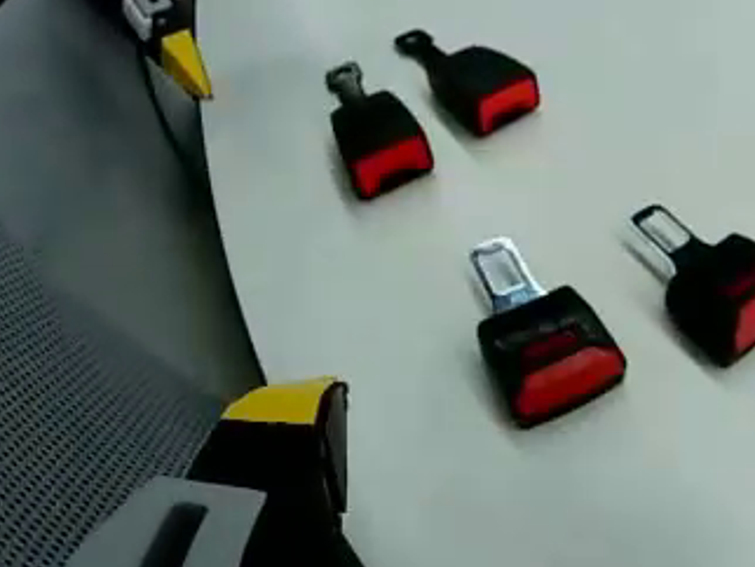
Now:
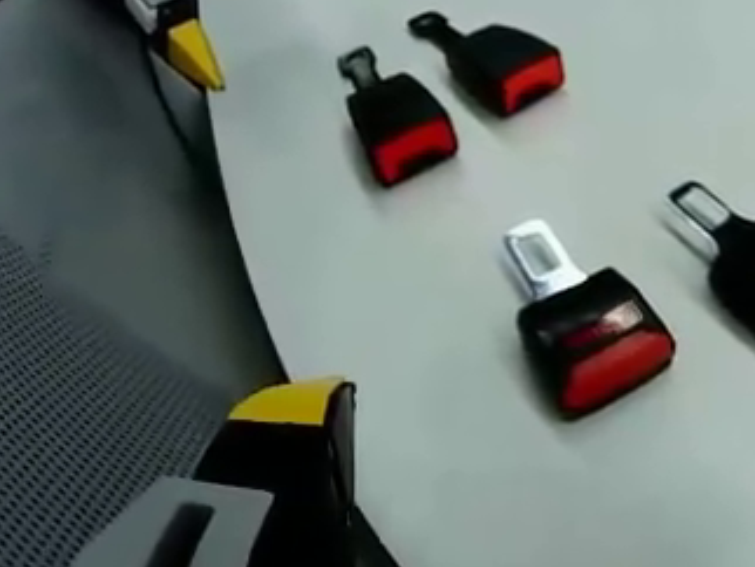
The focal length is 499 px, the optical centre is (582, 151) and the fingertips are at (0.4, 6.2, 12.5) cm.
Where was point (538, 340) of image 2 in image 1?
[496, 352]
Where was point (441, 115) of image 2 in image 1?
[419, 133]
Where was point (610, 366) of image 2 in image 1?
[562, 380]
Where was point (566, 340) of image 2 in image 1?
[523, 352]
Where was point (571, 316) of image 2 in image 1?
[529, 330]
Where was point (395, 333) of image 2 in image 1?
[367, 340]
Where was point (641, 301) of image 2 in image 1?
[594, 319]
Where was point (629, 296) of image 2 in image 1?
[584, 314]
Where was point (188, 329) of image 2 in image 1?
[174, 331]
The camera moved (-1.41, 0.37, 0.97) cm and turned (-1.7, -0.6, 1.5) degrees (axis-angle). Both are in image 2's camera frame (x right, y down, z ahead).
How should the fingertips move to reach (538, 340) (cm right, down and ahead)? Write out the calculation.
In image 1: (496, 352)
Lens distortion: too large to triangulate
Depth ≈ 17.9 cm
Right of the camera ≈ -1.7 cm
Down from the camera ≈ 7.2 cm
Offset = (right, down, depth) - fingertips = (-1.7, 7.2, 17.9) - (0.4, 6.2, 12.5) = (-2.1, 1.0, 5.4) cm
Between the fingers? no
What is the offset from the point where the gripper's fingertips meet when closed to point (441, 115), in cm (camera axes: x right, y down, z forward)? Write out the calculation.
In image 1: (419, 133)
Lens distortion: too large to triangulate
Depth ≈ 26.4 cm
Right of the camera = (x - centre x) * depth / focal length = (441 - 582) * 26.4 / 499 = -7.5 cm
Down from the camera = (y - centre y) * depth / focal length = (115 - 151) * 26.4 / 499 = -1.9 cm
Offset = (right, down, depth) - fingertips = (-7.5, -1.9, 26.4) - (0.4, 6.2, 12.5) = (-7.9, -8.1, 13.9) cm
Between the fingers? no
